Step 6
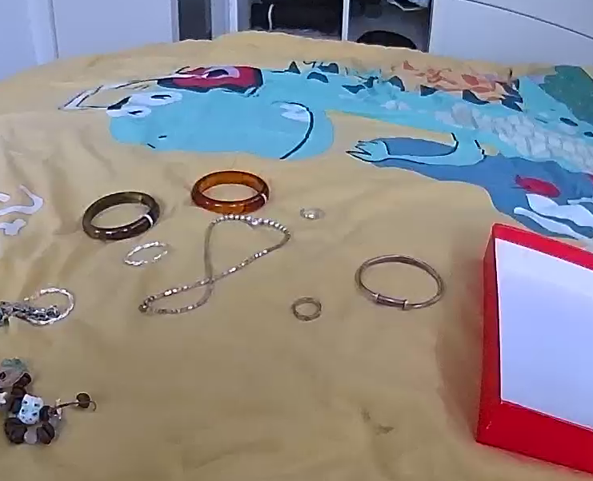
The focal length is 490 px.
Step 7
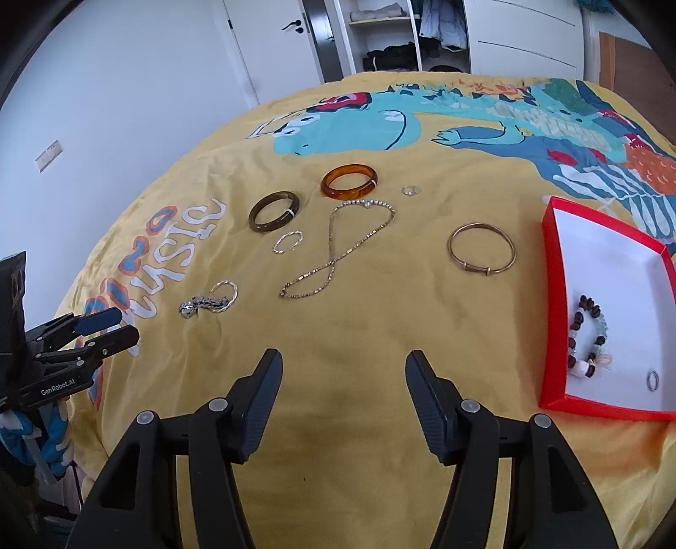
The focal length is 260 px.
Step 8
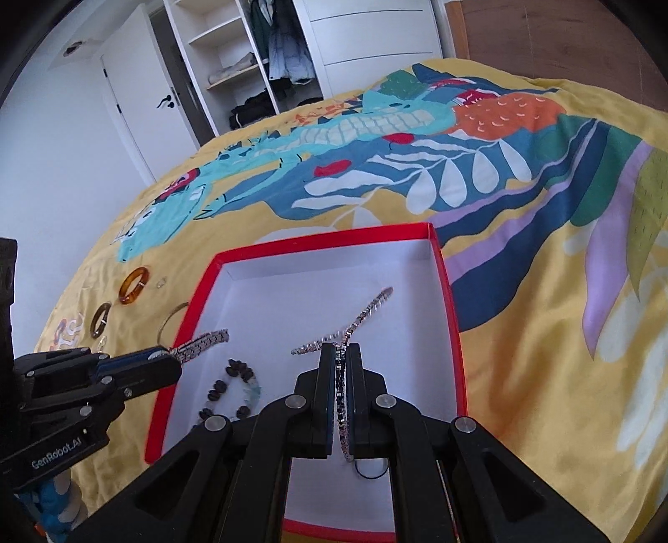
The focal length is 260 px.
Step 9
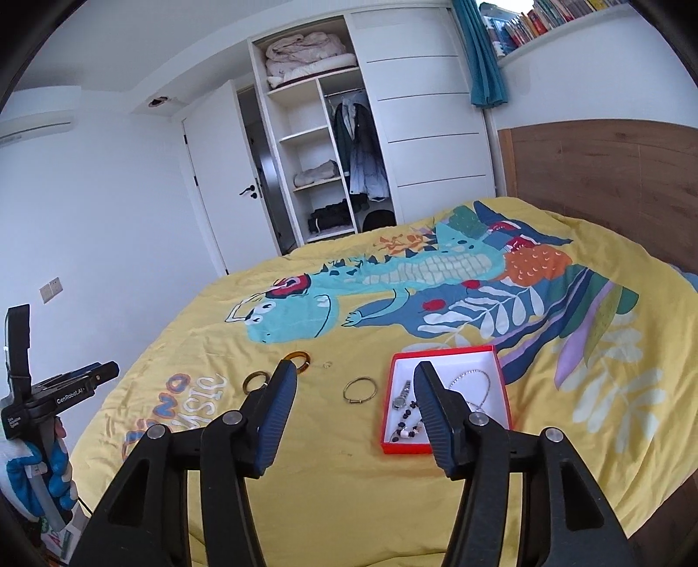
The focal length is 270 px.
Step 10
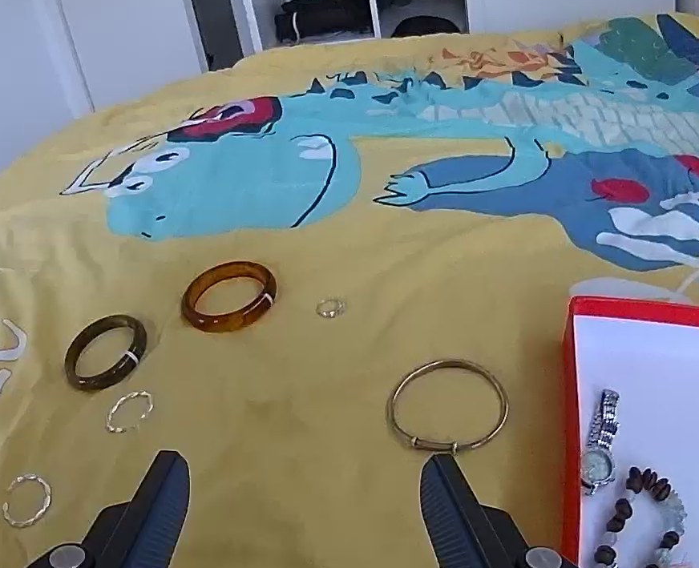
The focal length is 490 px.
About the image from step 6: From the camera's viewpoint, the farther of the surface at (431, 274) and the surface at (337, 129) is the surface at (337, 129).
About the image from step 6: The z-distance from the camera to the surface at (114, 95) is 32.2 inches.
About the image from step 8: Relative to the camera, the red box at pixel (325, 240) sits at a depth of 8.3 inches.
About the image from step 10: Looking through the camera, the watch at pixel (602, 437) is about 9.5 inches away.
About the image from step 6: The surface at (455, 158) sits 24.5 inches from the camera.
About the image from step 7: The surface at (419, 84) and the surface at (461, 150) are 21.0 inches apart.
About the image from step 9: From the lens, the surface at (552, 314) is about 19.4 inches away.
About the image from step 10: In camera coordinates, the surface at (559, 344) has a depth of 11.8 inches.
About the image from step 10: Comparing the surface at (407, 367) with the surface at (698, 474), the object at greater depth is the surface at (407, 367).
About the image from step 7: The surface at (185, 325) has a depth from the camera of 9.6 inches.
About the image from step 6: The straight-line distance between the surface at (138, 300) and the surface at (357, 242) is 7.8 inches.
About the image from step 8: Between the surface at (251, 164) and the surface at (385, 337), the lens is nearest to the surface at (385, 337).
